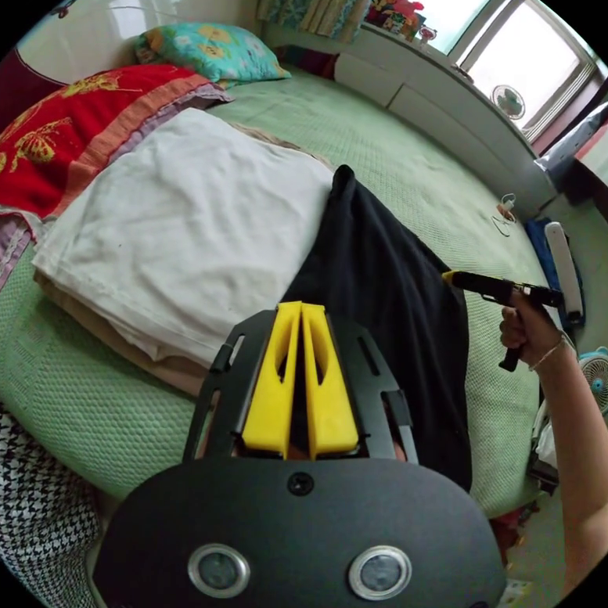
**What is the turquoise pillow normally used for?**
It is used to rest your head on while lying down.

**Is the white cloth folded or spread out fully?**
Folded

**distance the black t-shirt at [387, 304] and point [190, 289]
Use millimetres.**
about 239 mm

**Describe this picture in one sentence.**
A gripper with yellow jaws is held over a bed with a green cover, with white and black cloth lying on it and a person's hand holding a similar yellow-tipped tool on the right.

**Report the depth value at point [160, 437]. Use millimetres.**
about 170 mm

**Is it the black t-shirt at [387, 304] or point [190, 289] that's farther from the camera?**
the black t-shirt at [387, 304]

